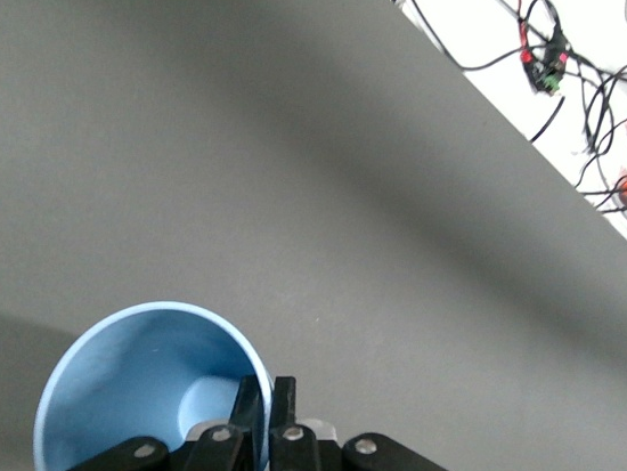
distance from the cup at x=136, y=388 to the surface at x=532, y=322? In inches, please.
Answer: ~18.8in
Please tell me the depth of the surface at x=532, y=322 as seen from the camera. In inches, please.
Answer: ~20.4in
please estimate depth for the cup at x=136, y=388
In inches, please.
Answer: ~6.9in
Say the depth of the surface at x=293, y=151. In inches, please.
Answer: ~14.1in
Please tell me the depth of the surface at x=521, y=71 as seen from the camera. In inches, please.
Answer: ~22.5in
